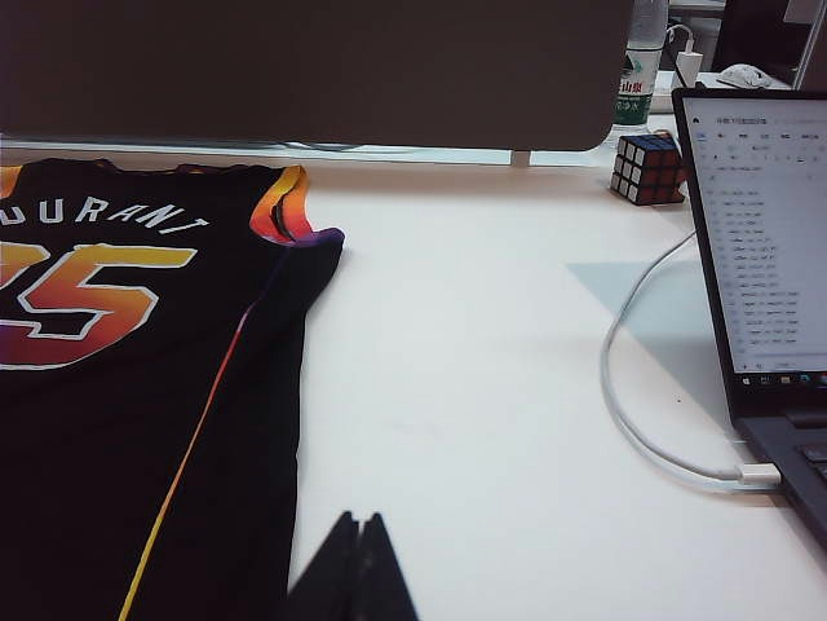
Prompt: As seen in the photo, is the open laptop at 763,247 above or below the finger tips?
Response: above

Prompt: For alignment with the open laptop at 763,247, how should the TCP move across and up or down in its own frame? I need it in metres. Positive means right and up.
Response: 0.199, -0.065

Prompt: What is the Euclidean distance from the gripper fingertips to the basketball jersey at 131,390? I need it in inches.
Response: 11.3

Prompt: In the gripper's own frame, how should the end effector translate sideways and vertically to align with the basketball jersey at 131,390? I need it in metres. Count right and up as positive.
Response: -0.160, -0.133

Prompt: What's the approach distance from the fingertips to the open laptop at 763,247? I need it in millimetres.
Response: 247

